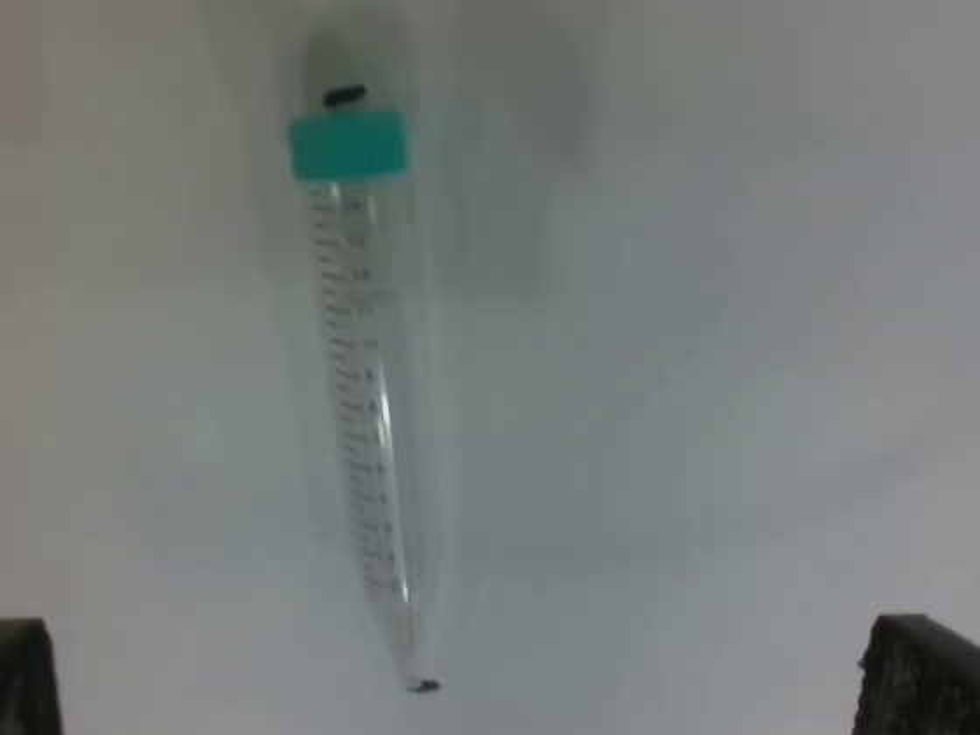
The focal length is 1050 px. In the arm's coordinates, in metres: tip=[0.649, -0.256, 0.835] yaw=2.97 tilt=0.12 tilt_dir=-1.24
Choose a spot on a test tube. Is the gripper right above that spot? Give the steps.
Test tube: at (368, 403)
Where the gripper would land: (466, 431)
Gap right in the image ≈ -0.020 m
Gap up in the image ≈ 0.006 m
Image right, in the arm's axes = (cos(yaw), sin(yaw)) = (cos(2.97), sin(2.97)) = (-0.985, 0.171)
Image up, in the arm's axes = (-sin(yaw), cos(yaw)) = (-0.171, -0.985)
Move = gap right · image right + gap up · image up = -0.020 · (-0.985, 0.171) + 0.006 · (-0.171, -0.985) = (0.019, -0.009) m
Target = tip + move = (0.649, -0.256) + (0.019, -0.009) = (0.668, -0.265) m
Length of the move = √(0.019² + (-0.009)²) = 0.021 m
Lined up (within 0.02 m)? 0.021 ≥ 0.02, so no
